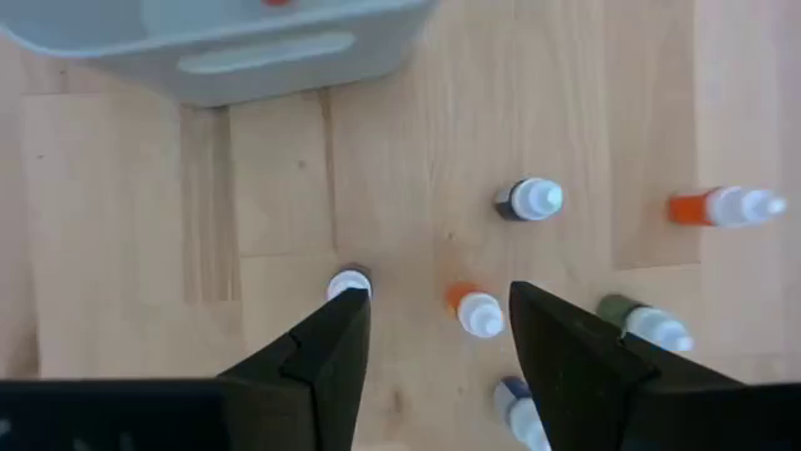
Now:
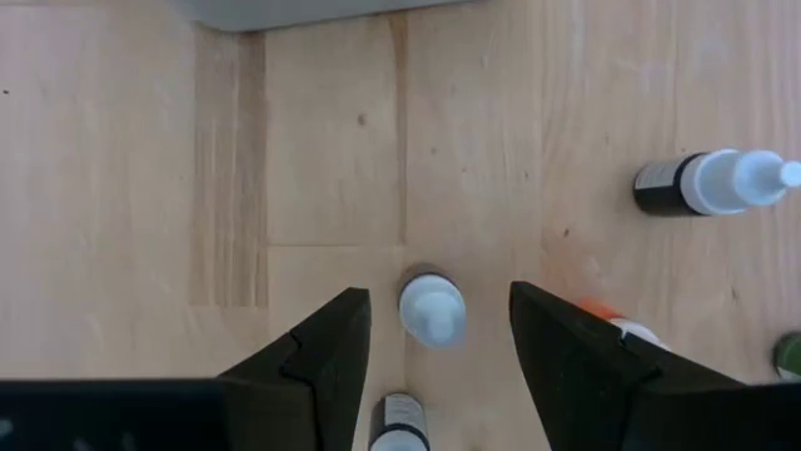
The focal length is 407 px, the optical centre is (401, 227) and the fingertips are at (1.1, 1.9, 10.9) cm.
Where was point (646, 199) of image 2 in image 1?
[501, 210]
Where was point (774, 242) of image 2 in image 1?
[592, 234]
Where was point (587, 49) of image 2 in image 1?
[458, 108]
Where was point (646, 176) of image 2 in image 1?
[500, 193]
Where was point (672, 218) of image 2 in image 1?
[519, 221]
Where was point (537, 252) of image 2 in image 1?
[431, 250]
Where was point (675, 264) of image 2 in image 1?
[526, 253]
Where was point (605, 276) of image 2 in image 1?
[477, 264]
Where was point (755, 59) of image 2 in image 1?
[572, 113]
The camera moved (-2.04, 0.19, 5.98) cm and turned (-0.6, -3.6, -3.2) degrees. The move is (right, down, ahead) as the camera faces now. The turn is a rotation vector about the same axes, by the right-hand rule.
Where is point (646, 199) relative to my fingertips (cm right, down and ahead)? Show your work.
In image 1: (501, 210)
Lens distortion: small
Corrected for the turn = (501, 210) rotated by (0.6, 3.6, 3.2) degrees = (530, 212)
Parallax in x = 530 − 646 = -116 px
Pixels from centre = 530 − 401 = 129 px
Depth = (focal length × move right − pixels from centre × move ahead) / parallax = (407 × (-2.04) − 129 × 5.98) / (-116) = (-830.28 − 771.42) / (-116) = -1601.7 / (-116) = 13.8 cm
Right of the camera = (x − centre x) × depth / focal length = (646 − 401) × 13.8 / 407 = 8.3 cm
Down from the camera = (y − centre y) × depth / focal length = (199 − 227) × 13.8 / 407 = -0.9 cm
From the fingertips = (right, down, depth) − fingertips = (8.3, -0.9, 13.8) − (1.1, 1.9, 10.9) = (7.2, -2.8, 2.9) cm
Would closing now pinch that exact spot? no
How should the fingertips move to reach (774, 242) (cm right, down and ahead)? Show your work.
In image 1: (592, 234)
Lens distortion: small
Corrected for the turn = (592, 234) rotated by (0.6, 3.6, 3.2) degrees = (624, 242)
Parallax in x = 624 − 774 = -150 px
Pixels from centre = 624 − 401 = 223 px
Depth = (focal length × move right − pixels from centre × move ahead) / parallax = (407 × (-2.04) − 223 × 5.98) / (-150) = (-830.28 − 1333.54) / (-150) = -2163.82 / (-150) = 14.4 cm
Right of the camera ≈ 13.4 cm
Down from the camera ≈ 0.5 cm
From the fingertips = (right, down, depth) − fingertips = (13.4, 0.5, 14.4) − (1.1, 1.9, 10.9) = (12.3, -1.4, 3.5) cm
Would closing now pinch that exact spot? no
